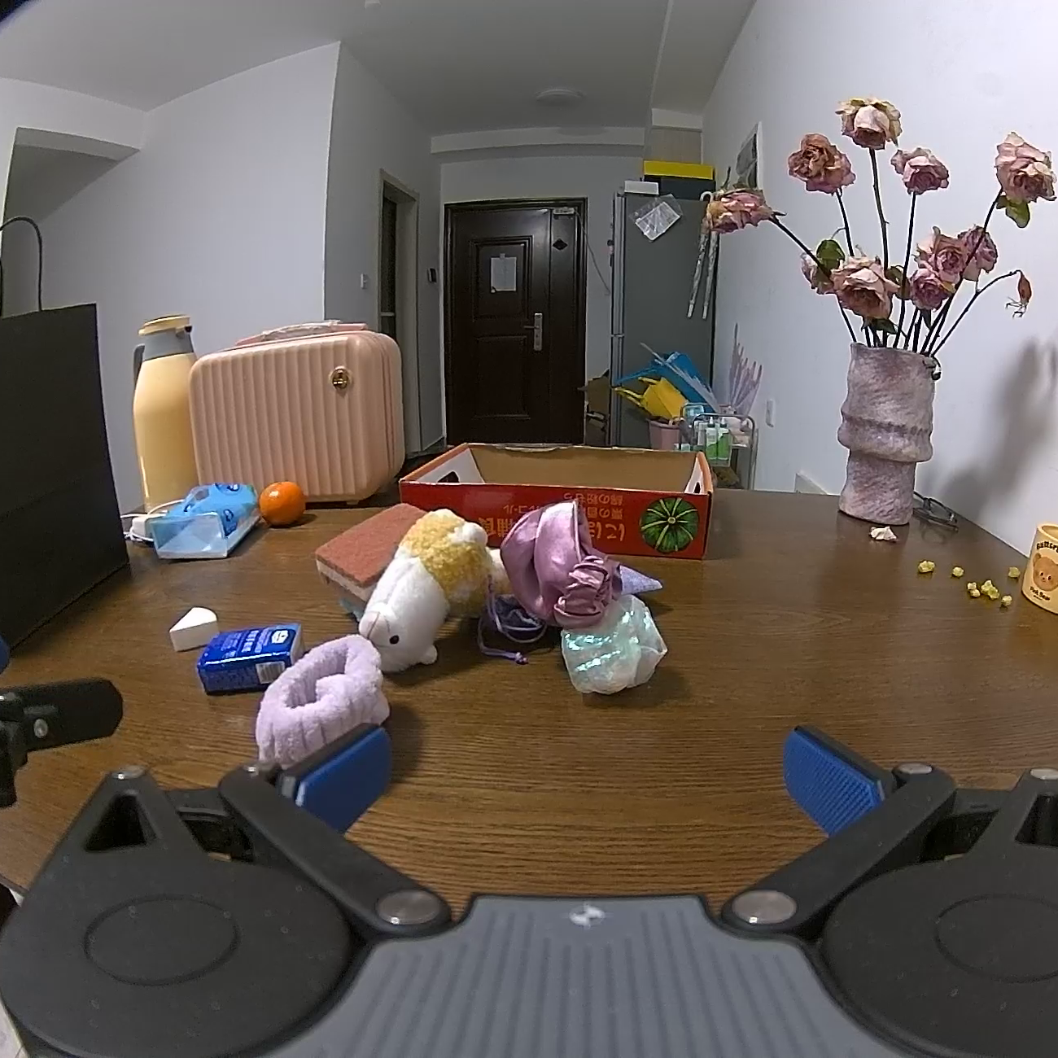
width of the purple satin scrunchie seen at (x=562, y=578)? Don't use digits.
Six centimetres.
How far is it from the blue tissue pack seen at (x=246, y=659) over to the purple satin scrunchie seen at (x=562, y=578)? Don't use digits.
Twenty-three centimetres.
